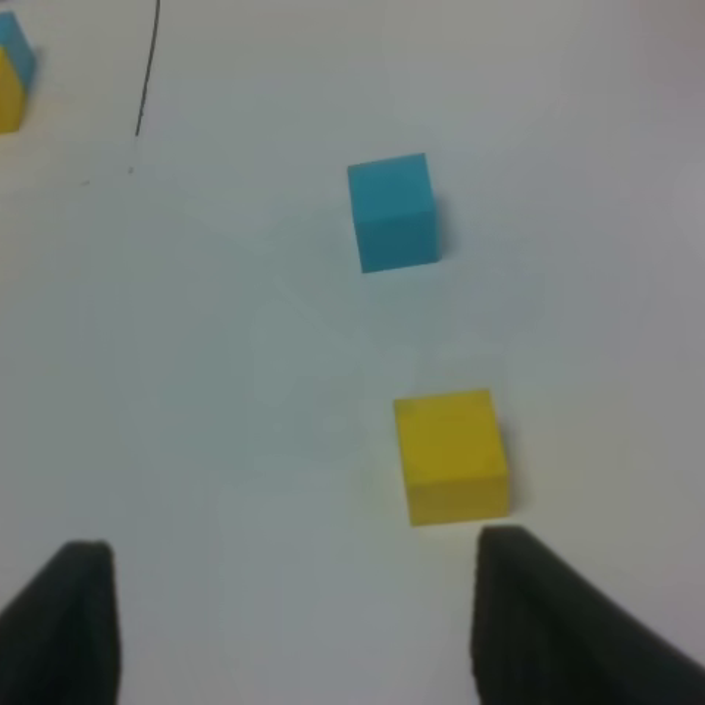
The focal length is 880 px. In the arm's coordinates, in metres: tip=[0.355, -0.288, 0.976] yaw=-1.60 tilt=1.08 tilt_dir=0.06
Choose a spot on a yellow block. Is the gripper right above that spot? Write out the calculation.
Yellow block: pixel (448, 432)
Going straight down, the gripper lands: below the image
Error right in the image ≈ 0.043 m
Error up in the image ≈ 0.151 m
Image right, in the arm's axes = (cos(yaw), sin(yaw)) = (cos(-1.60), sin(-1.60)) = (-0.029, -1.000)
Image up, in the arm's axes = (-sin(yaw), cos(yaw)) = (1.000, -0.029)
Move = error right × image right + error up × image up = 0.043 × (-0.029, -1.000) + 0.151 × (1.000, -0.029) = (0.150, -0.047) m
New position = tip + move = (0.355, -0.288) + (0.150, -0.047) = (0.505, -0.335) m
Distance to move = √(0.150² + (-0.047)²) = 0.157 m
Lined up (within 0.02 m)? 0.157 ≥ 0.02, so no
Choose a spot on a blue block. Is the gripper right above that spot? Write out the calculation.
Blue block: pixel (392, 194)
Going straight down, the gripper lands: below the image
Error right in the image ≈ 0.036 m
Error up in the image ≈ 0.285 m
Image right, in the arm's axes = (cos(yaw), sin(yaw)) = (cos(-1.60), sin(-1.60)) = (-0.029, -1.000)
Image up, in the arm's axes = (-sin(yaw), cos(yaw)) = (1.000, -0.029)
Move = error right × image right + error up × image up = 0.036 × (-0.029, -1.000) + 0.285 × (1.000, -0.029) = (0.284, -0.044) m
New position = tip + move = (0.355, -0.288) + (0.284, -0.044) = (0.639, -0.332) m
Distance to move = √(0.284² + (-0.044)²) = 0.287 m
Lined up (within 0.02 m)? 0.287 ≥ 0.02, so no
